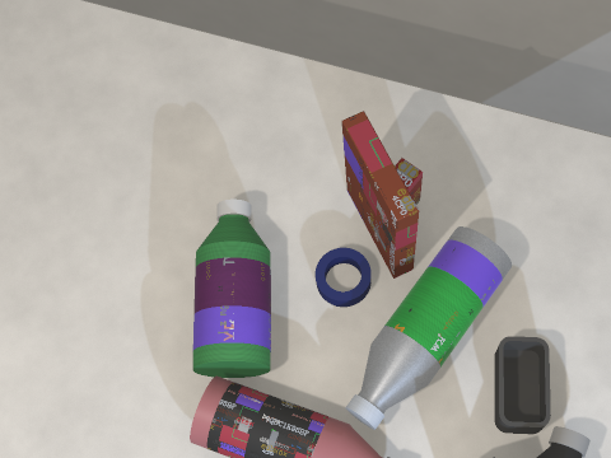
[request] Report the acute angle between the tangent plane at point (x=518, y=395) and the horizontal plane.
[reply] about 0 degrees
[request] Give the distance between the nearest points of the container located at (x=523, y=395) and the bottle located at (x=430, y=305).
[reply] about 1 inch
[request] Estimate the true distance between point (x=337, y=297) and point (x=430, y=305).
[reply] about 3 inches
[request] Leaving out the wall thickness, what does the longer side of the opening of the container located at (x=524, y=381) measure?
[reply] about 3 inches
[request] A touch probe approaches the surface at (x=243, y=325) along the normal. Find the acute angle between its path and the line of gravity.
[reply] about 25 degrees
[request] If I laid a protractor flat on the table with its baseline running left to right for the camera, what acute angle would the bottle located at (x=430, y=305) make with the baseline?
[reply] about 53 degrees
